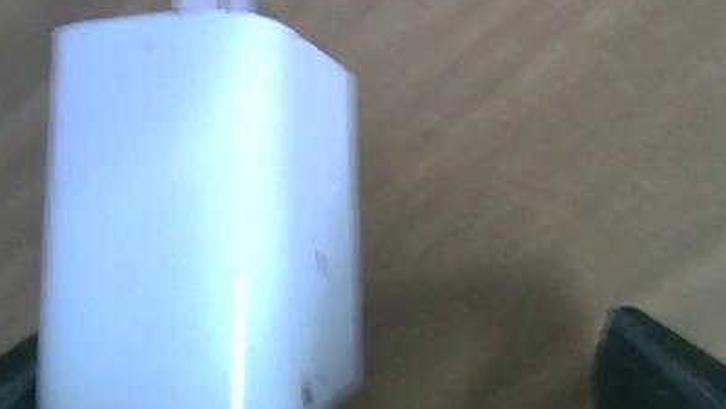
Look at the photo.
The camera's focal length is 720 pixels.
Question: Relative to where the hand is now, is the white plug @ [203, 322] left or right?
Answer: left

